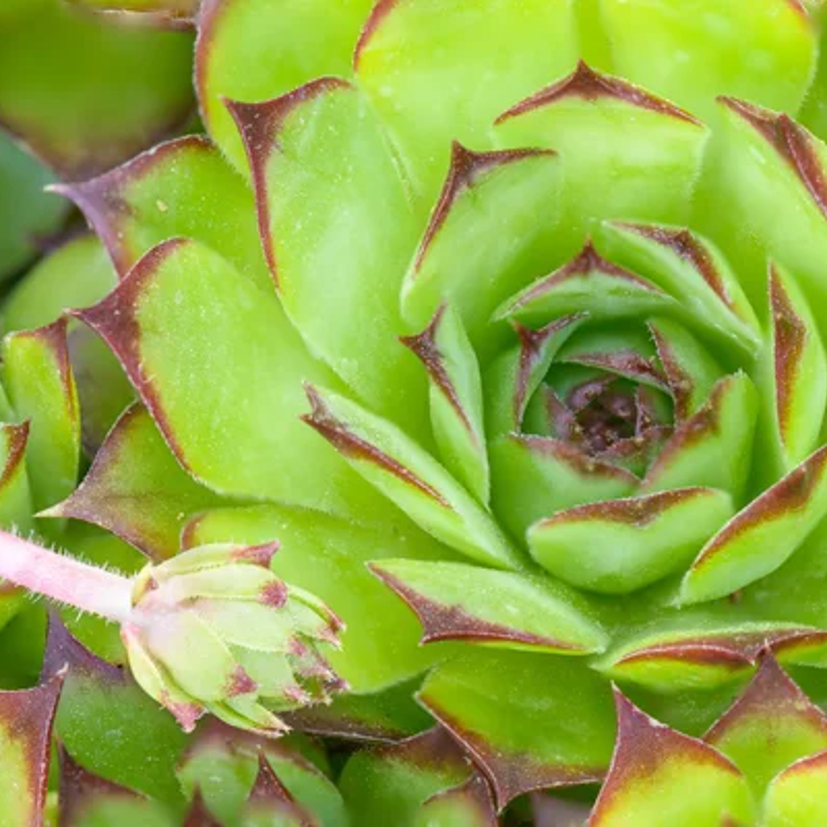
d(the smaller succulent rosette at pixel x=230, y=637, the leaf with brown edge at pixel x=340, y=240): 0.037 metres
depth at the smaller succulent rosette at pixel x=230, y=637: 0.158 metres
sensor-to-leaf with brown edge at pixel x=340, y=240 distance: 0.183 metres
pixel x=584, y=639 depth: 0.170 metres
